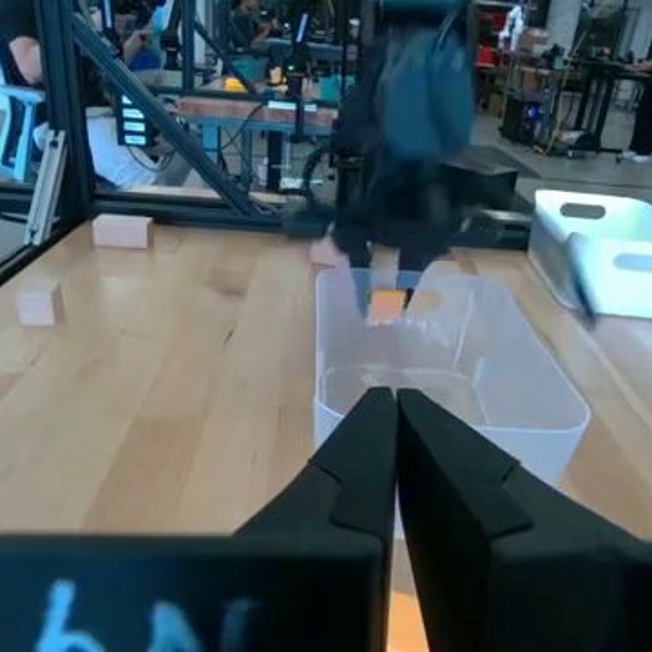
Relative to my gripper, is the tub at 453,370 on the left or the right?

right

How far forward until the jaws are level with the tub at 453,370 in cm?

33.6

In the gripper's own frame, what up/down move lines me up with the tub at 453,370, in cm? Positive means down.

14.8

